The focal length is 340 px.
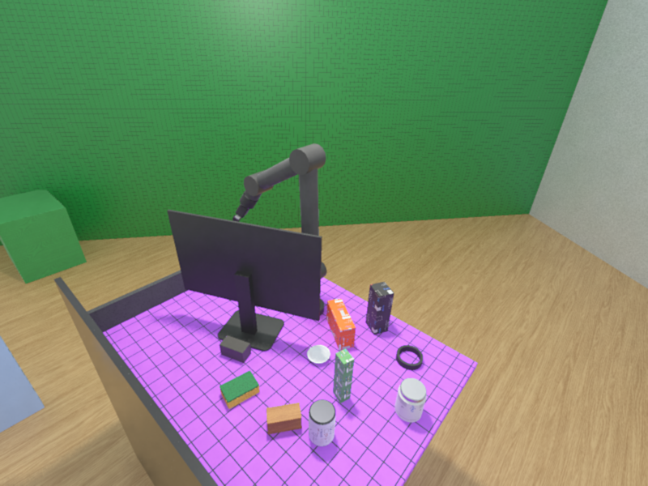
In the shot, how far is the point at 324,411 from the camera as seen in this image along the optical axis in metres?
0.922

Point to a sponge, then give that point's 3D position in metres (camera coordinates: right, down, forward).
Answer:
(239, 389), at (-0.263, 0.454, 1.055)

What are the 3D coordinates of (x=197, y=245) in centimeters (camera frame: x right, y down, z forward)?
(-44.2, 1.0, 118.4)

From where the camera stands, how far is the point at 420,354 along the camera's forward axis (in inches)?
47.67

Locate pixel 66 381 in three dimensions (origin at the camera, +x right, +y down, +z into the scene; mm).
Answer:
(-1533, 821, 2016)

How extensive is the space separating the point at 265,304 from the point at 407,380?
1.779 feet

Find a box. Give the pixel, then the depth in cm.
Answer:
(340, 324), 122.2 cm

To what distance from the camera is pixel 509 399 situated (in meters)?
1.992

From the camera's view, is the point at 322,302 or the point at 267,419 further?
the point at 322,302

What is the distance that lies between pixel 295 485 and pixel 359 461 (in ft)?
0.587

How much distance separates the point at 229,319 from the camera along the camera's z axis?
4.444ft

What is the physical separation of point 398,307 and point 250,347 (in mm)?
1689

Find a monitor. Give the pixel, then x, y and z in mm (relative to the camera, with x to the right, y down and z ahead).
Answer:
(249,272), at (-256, 102, 1172)

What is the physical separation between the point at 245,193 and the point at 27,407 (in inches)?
66.69

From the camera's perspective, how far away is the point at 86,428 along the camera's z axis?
177.5 cm

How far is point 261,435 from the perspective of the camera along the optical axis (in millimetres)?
971

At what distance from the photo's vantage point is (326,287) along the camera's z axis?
1567mm

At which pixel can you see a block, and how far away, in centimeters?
(283, 418), 96.0 centimeters

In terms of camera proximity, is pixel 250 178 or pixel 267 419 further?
pixel 250 178

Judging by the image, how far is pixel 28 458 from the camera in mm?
1646

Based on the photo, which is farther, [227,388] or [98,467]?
[98,467]
